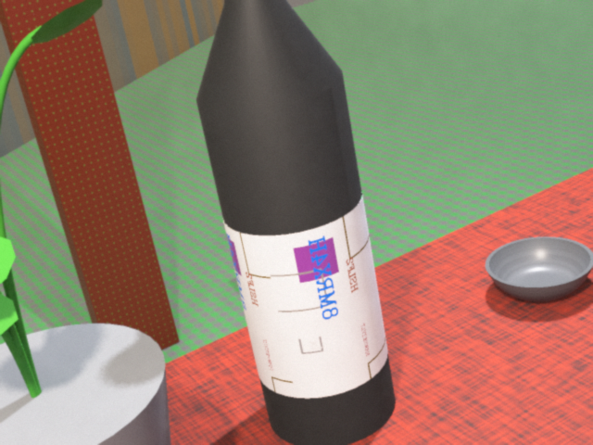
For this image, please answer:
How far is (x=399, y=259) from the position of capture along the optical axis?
85.8 cm

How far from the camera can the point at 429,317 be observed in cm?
76.1

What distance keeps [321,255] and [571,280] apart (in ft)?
0.78

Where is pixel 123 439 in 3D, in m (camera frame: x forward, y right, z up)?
(0.481, -0.084, -0.106)

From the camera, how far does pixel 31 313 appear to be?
264.1cm

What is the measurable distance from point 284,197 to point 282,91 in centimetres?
6.1

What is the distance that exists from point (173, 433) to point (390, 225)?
6.870 feet

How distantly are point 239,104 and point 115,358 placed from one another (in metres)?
0.15

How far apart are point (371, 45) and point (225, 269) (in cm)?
210.8

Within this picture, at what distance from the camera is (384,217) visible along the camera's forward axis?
280.0 cm

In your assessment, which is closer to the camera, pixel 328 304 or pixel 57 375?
pixel 57 375

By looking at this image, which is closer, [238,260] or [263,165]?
[263,165]

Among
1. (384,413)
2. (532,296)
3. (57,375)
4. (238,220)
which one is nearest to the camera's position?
(57,375)

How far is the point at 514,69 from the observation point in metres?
3.80

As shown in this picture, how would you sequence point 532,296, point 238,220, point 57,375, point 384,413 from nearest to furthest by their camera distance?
1. point 57,375
2. point 238,220
3. point 384,413
4. point 532,296

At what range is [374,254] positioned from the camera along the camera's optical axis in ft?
8.53

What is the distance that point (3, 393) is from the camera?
1.728ft

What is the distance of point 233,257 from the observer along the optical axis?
2.009 feet

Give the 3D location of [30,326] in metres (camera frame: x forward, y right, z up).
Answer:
(2.574, -0.696, -0.272)

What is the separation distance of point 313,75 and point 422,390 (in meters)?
0.25

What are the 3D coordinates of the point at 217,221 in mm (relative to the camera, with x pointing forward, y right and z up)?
(2986, -240, 4)

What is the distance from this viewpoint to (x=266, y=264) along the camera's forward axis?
586mm

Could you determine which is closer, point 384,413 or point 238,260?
point 238,260
